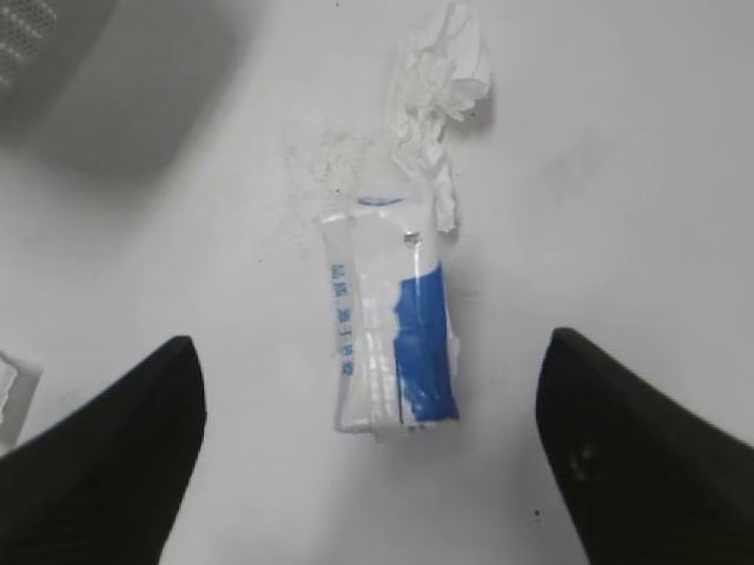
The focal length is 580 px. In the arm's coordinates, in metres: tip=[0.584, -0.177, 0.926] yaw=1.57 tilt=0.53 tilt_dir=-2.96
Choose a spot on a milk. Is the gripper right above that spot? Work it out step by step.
Milk: at (389, 341)
Going straight down, the gripper lands at: (386, 366)
Offset right in the picture: about 0.001 m
Offset up in the picture: about 0.007 m
Picture right, in the arm's axes = (cos(yaw), sin(yaw)) = (cos(1.57), sin(1.57)) = (0.001, 1.000)
Picture up, in the arm's axes = (-sin(yaw), cos(yaw)) = (-1.000, 0.001)
Move = offset right * picture right + offset up * picture up = 0.001 * (0.001, 1.000) + 0.007 * (-1.000, 0.001) = (-0.007, 0.001) m
Target = tip + move = (0.584, -0.177) + (-0.007, 0.001) = (0.577, -0.176) m
Distance to move = sqrt((-0.007)^2 + 0.001^2) = 0.007 m
Lined up (within 0.02 m)? 0.007 < 0.02, so yes
